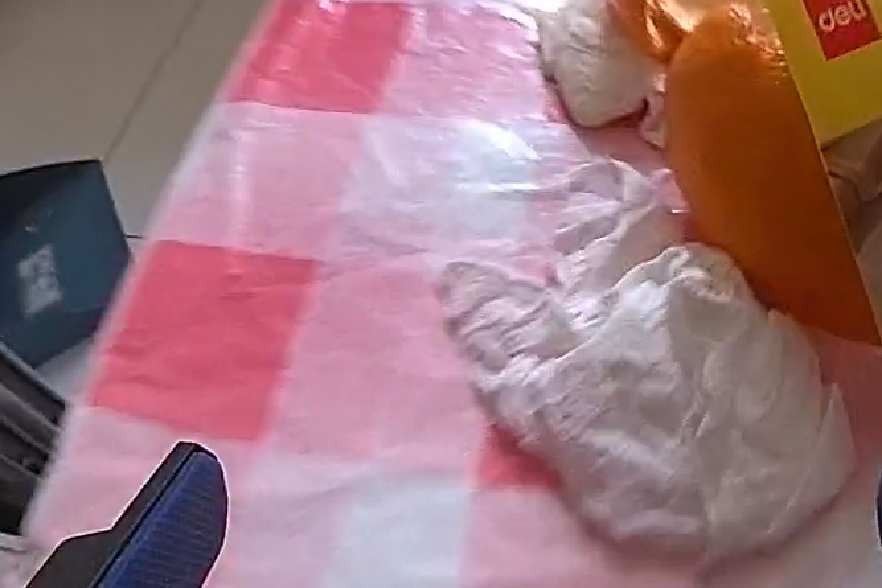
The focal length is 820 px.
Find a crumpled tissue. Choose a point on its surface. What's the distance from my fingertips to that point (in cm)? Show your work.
Where the fingertips would meet: at (544, 436), depth ≈ 13.1 cm
Crumpled tissue: at (659, 410), depth ≈ 18.0 cm
Forward = object depth - fingertip depth = 18.0 - 13.1 = 4.9 cm
Right of the fingertips ≈ 2.6 cm
Down from the fingertips ≈ 0.8 cm
Straight-line distance = √(forward² + right² + down²) = √(4.9² + 2.6² + 0.8²) = 5.6 cm
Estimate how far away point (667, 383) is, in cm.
18.3
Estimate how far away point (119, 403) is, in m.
0.200
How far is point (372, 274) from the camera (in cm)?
22.3
